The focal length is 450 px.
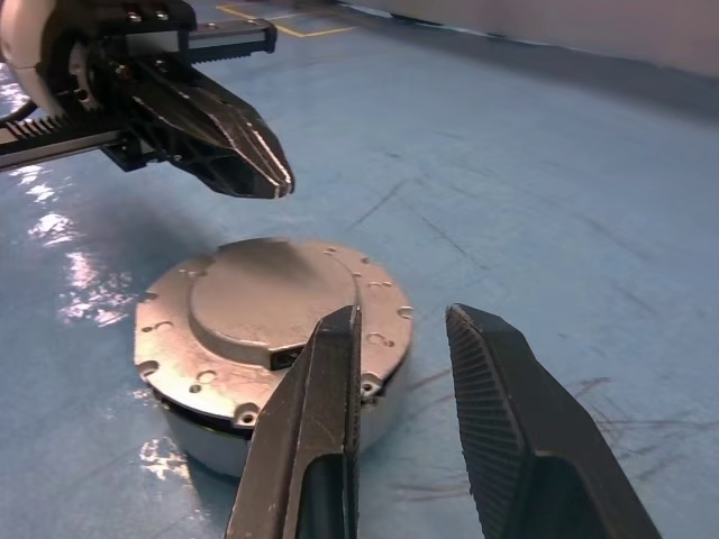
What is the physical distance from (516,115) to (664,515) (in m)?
0.36

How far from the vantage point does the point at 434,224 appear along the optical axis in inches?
10.76

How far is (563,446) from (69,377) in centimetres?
19.5

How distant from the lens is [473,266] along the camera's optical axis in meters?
0.24

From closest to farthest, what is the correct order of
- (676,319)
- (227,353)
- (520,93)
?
(227,353), (676,319), (520,93)

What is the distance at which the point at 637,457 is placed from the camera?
15.6 centimetres

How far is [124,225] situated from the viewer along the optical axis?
0.889 feet

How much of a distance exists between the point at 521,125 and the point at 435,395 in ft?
1.02

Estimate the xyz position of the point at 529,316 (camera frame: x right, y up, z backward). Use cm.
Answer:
(8.5, -2.2, -21.2)

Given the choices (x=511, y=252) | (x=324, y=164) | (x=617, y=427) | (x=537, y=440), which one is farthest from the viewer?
(x=324, y=164)

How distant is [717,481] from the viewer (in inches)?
5.91

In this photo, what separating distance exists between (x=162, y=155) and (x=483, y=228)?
187 millimetres

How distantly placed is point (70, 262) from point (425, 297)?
0.19 metres

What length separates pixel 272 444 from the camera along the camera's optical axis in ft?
0.20

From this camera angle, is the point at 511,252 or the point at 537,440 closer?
the point at 537,440

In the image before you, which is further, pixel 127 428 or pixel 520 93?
pixel 520 93

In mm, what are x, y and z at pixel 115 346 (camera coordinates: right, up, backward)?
(-106, -34, -197)

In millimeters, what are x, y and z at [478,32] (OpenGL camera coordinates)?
(201, 383, -701)

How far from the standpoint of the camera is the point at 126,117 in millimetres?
155

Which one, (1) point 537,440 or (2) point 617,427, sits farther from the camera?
(2) point 617,427

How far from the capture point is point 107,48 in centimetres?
14.7

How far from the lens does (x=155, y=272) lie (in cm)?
23.6

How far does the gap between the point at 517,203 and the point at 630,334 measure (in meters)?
0.12
